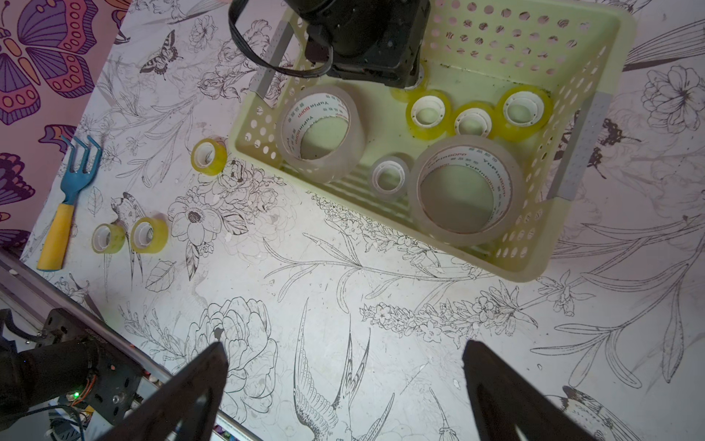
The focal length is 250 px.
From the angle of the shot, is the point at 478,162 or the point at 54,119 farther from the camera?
the point at 54,119

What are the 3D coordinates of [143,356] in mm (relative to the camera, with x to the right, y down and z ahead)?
(-278, 179, 340)

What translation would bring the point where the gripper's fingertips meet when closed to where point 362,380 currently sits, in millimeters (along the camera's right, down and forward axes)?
(17, 113, 171)

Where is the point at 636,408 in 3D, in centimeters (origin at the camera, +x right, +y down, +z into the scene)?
(24.5, 15.1, 20.9)

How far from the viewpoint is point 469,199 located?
264 mm

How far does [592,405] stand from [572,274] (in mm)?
104

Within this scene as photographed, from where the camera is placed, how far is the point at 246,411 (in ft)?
0.960

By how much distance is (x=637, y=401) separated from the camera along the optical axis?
0.209 metres

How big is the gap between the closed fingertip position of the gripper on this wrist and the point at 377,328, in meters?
0.189

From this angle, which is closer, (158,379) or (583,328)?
(583,328)

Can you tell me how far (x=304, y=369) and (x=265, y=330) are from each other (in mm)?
64

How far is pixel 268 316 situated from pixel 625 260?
14.43 inches

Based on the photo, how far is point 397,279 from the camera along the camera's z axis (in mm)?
273

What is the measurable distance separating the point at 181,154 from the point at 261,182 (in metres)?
0.150

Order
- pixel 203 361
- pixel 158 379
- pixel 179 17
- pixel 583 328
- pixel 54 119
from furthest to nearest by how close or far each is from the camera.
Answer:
pixel 54 119, pixel 179 17, pixel 158 379, pixel 583 328, pixel 203 361

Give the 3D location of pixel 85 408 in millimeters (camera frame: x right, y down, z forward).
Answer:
(-354, 243, 337)

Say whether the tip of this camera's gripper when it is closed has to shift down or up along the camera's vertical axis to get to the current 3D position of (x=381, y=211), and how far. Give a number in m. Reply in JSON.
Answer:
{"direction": "up", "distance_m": 0.057}

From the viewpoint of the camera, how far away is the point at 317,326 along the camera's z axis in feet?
0.941

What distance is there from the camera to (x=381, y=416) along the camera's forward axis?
25.6 centimetres

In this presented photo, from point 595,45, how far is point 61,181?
2.402ft

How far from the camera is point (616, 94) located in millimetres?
248

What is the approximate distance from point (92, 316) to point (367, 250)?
431 millimetres

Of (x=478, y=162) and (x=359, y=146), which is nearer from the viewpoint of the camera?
(x=478, y=162)

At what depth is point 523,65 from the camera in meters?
0.255

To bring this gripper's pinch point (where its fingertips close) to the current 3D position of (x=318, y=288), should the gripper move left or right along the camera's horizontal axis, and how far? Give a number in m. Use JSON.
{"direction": "left", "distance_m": 0.033}

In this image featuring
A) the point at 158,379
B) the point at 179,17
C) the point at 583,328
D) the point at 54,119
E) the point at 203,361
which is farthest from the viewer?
the point at 54,119

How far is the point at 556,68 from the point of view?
240 mm
